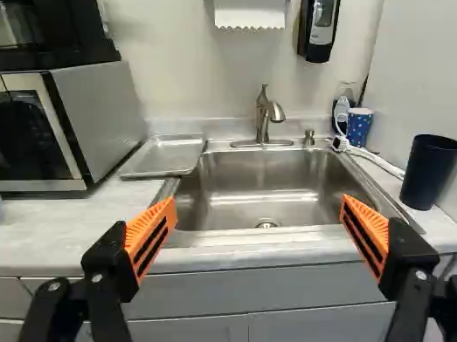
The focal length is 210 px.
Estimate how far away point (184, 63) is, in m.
0.815
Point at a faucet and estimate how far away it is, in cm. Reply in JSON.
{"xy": [270, 114], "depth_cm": 61.5}
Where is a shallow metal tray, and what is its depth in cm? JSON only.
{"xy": [167, 155], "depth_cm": 75.0}
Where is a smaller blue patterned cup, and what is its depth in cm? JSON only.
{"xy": [359, 122], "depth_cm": 76.8}
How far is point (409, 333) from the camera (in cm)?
8.0
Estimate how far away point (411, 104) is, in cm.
59.7
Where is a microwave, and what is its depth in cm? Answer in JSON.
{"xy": [57, 127], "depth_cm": 47.1}
